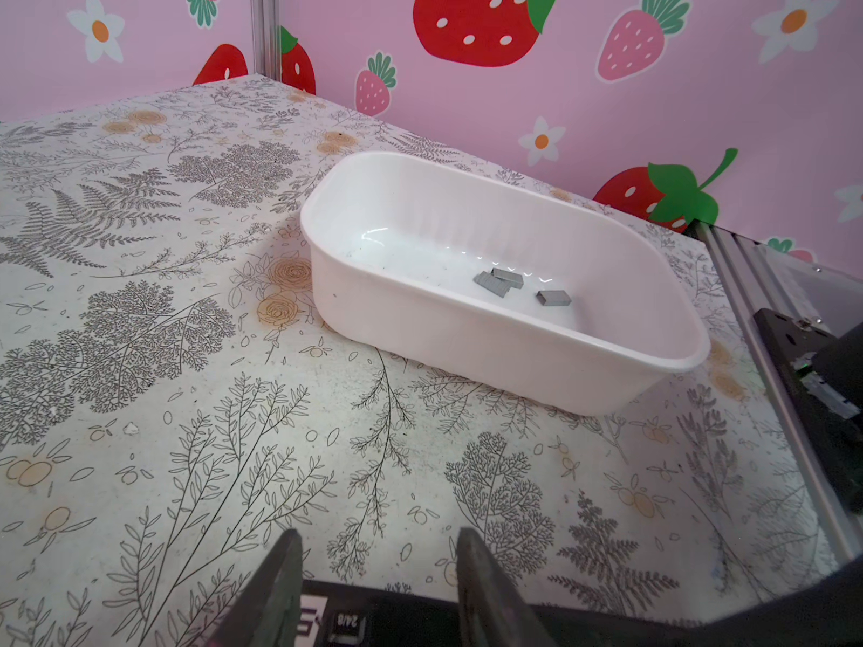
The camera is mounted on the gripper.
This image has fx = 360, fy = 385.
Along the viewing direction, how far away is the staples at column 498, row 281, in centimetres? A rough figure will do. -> 31 cm or so.
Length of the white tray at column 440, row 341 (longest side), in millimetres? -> It comes to about 234 mm.
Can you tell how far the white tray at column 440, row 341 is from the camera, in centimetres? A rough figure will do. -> The camera is 21 cm from the white tray at column 440, row 341.
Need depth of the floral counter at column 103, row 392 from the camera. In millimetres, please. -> I'd say 187 mm.
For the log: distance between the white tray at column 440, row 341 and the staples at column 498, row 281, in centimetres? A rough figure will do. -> They're about 13 cm apart.
